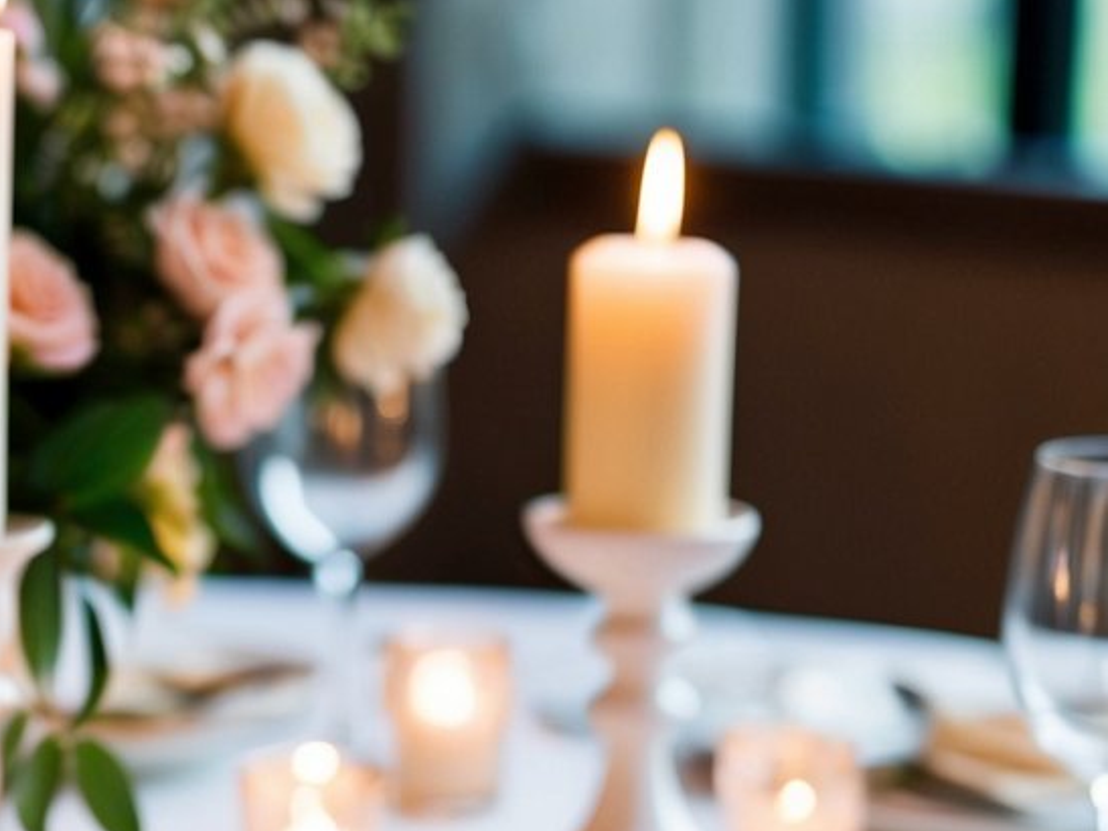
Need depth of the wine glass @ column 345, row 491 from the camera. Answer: 152 cm from the camera.
